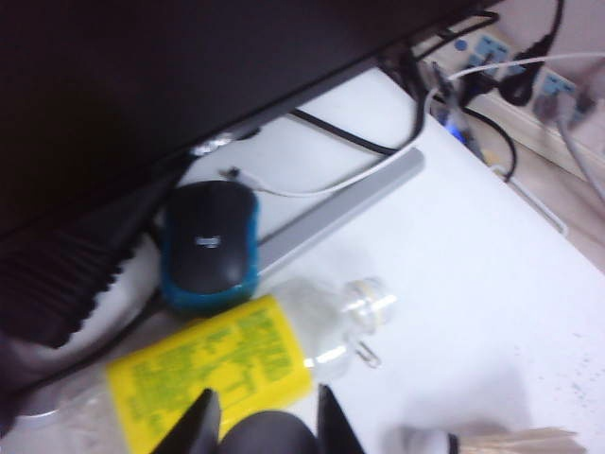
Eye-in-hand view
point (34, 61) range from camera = 0.115 meters
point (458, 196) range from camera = 0.343 meters
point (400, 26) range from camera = 0.246 meters
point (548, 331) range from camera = 0.307 meters
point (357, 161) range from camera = 0.333 meters
